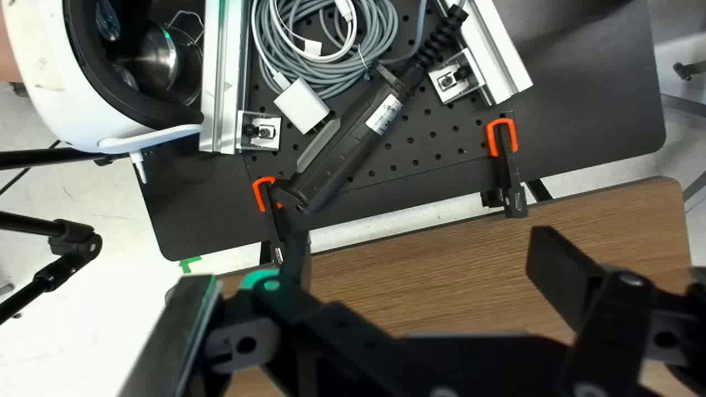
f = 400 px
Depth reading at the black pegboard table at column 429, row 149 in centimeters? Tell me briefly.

Maybe 46.5 cm.

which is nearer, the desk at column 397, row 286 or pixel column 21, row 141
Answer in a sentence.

That's the desk at column 397, row 286.

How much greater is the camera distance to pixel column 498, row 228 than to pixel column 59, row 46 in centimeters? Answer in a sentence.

It's 16.4 cm deeper.

